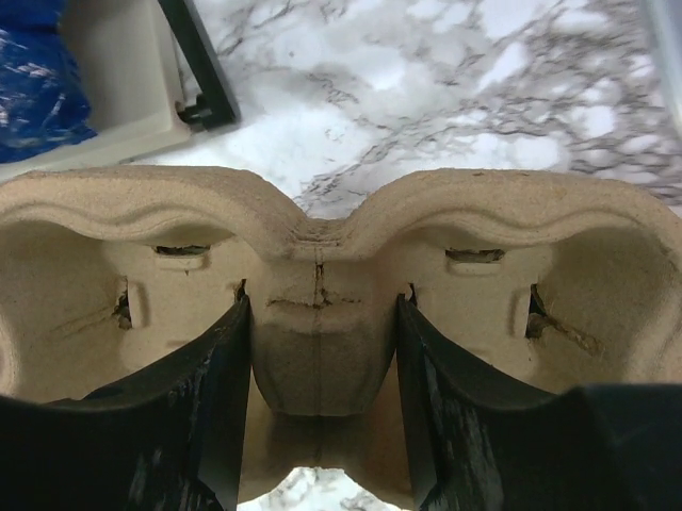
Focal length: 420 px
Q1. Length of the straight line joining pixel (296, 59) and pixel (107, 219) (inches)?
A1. About 9.1 in.

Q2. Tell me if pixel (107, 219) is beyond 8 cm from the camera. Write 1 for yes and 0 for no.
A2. 1

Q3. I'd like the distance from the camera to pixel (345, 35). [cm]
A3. Roughly 29.4 cm.

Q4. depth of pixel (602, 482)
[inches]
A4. That's 1.5 in.

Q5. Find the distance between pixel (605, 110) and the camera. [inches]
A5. 11.0 in, roughly.

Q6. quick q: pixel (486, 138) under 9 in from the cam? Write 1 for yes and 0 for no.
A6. 0

